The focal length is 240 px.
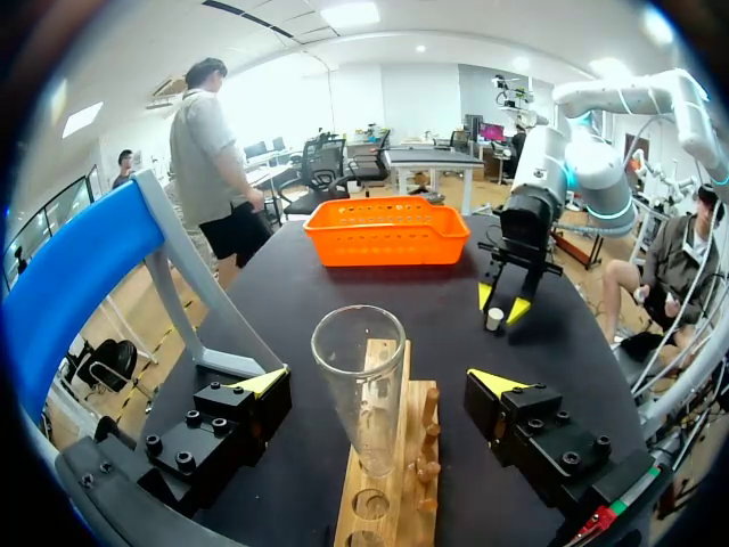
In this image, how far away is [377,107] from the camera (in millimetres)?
3894

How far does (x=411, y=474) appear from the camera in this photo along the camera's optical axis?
0.16 meters

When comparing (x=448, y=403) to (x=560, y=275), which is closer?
(x=448, y=403)

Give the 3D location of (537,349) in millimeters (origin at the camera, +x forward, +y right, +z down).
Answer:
(268, 219, 88)

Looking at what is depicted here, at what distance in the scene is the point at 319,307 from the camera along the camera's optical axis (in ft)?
1.22

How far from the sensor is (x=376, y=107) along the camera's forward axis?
12.778 ft

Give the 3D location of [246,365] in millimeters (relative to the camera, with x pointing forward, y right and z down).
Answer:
(270, -167, 104)

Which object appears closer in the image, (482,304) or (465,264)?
(482,304)

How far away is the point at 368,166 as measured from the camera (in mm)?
2682

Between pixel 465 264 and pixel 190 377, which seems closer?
pixel 190 377

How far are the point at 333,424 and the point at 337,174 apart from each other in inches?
80.78

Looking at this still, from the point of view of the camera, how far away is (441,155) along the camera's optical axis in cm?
167.3

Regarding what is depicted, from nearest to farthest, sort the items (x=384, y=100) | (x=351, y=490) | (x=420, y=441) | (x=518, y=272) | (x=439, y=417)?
1. (x=351, y=490)
2. (x=420, y=441)
3. (x=439, y=417)
4. (x=518, y=272)
5. (x=384, y=100)

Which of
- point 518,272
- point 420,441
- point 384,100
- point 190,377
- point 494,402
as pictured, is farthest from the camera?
point 384,100

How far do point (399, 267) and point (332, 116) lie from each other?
5.04 meters

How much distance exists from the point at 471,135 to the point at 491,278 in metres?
4.96

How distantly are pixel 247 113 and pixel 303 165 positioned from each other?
4030mm

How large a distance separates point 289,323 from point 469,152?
4.95m

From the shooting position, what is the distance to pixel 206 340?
324 millimetres

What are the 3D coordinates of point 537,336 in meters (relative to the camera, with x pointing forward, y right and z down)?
(0.283, 0.229, 0.074)

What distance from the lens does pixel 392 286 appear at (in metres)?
0.40

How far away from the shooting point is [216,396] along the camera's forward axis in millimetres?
66

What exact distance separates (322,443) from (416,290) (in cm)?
26.6
